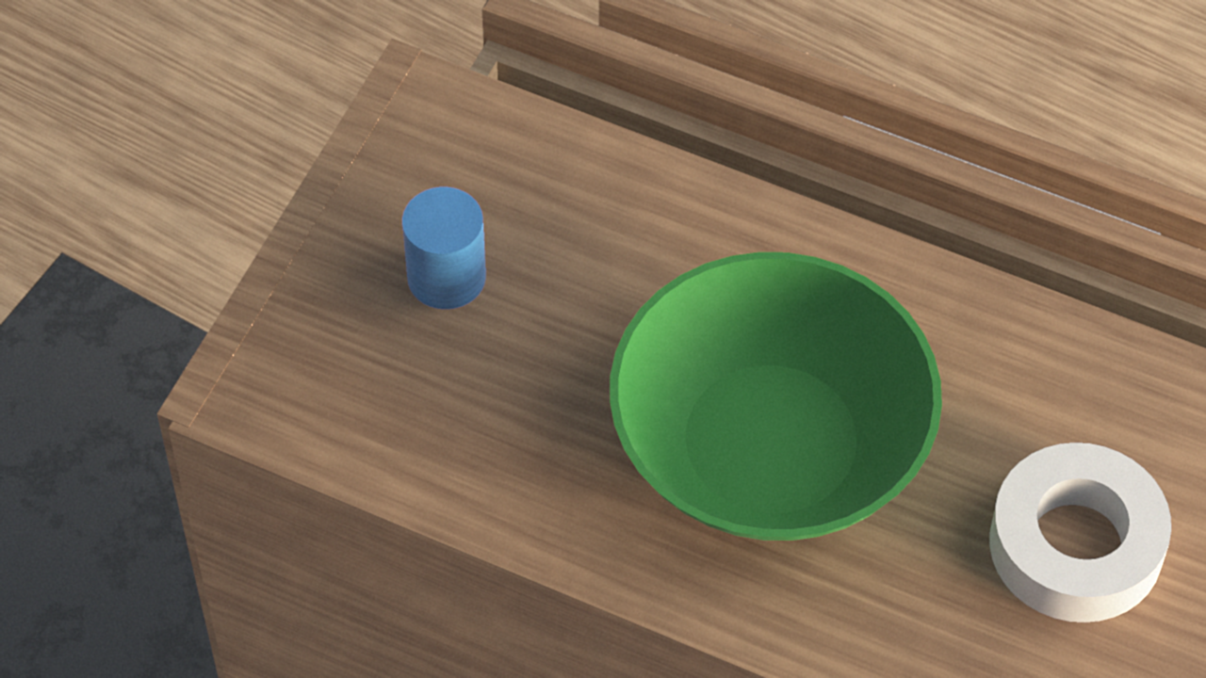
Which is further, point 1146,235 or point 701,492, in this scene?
point 1146,235

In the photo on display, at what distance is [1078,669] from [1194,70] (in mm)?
1991

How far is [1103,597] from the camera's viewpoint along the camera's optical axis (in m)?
1.072

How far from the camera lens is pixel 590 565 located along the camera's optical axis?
1.098 metres

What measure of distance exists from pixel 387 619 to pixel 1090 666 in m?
0.267

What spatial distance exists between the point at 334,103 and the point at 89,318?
1100 millimetres

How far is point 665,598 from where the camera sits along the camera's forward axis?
3.579 ft

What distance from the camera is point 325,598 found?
46.75 inches

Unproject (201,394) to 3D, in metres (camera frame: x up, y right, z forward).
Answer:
(-0.020, -0.145, 1.133)

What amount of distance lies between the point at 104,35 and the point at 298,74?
0.194m

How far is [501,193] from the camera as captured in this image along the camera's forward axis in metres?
1.180

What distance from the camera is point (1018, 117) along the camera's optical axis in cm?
296.2

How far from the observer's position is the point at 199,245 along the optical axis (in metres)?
2.883

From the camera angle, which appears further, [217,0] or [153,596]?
[217,0]

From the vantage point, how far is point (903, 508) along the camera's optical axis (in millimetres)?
1110

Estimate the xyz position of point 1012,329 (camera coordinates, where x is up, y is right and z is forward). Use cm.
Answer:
(0.4, 15.0, 114.9)

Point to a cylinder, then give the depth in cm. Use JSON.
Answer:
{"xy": [444, 248], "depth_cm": 112.3}

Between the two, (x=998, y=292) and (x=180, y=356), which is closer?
(x=998, y=292)
